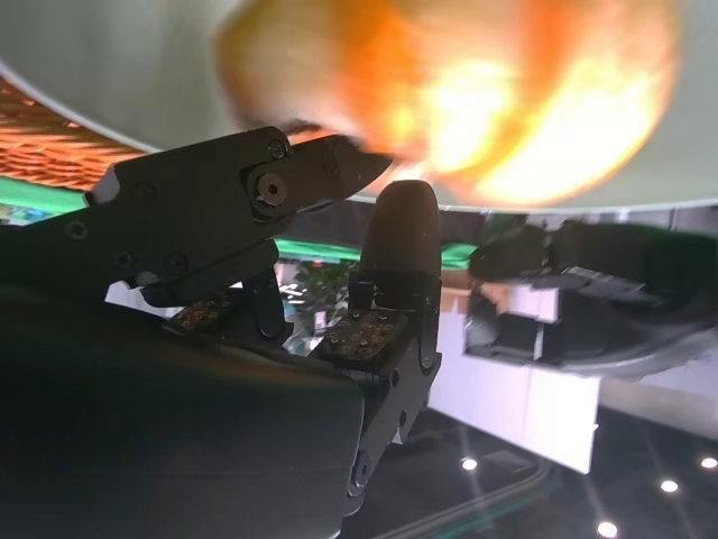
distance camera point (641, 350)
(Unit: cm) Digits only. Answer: 22.9
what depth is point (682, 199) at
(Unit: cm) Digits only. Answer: 15.0
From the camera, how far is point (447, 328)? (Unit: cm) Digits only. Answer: 260.4
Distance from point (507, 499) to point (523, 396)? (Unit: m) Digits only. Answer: 1.592
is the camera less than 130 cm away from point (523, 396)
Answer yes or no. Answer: no
